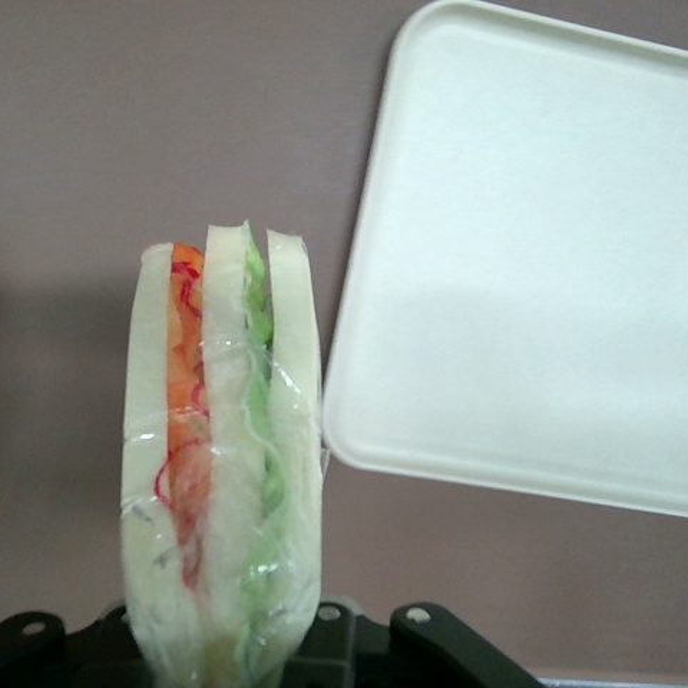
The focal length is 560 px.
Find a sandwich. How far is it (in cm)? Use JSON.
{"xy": [220, 473], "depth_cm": 11.2}
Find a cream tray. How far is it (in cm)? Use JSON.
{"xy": [566, 288], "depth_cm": 33.2}
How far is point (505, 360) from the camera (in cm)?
34.0
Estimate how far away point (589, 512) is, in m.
0.369
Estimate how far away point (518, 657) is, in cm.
39.2
